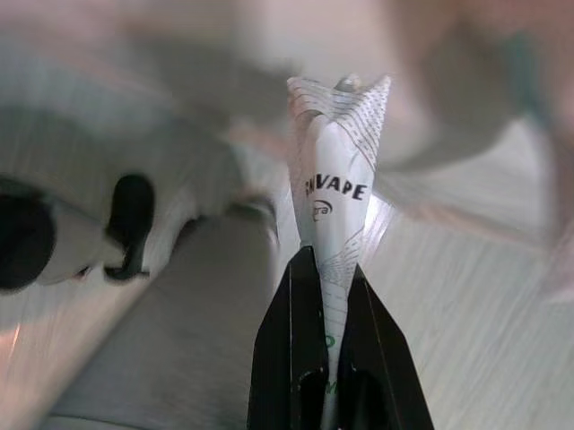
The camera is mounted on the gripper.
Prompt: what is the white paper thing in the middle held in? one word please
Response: gripper

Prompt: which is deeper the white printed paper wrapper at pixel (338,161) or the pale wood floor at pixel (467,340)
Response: the pale wood floor

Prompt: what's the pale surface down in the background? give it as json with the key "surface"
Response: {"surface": "floor"}

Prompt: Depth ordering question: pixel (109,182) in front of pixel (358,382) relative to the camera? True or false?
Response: false

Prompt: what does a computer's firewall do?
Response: it filters network traffic to block unwanted connections.

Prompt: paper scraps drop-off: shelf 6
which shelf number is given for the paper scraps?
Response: the paper scraps go on shelf 6.

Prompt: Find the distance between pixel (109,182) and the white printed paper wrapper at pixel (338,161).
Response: approximately 24.2 inches

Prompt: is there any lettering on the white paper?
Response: yes, there are dark letters on it.

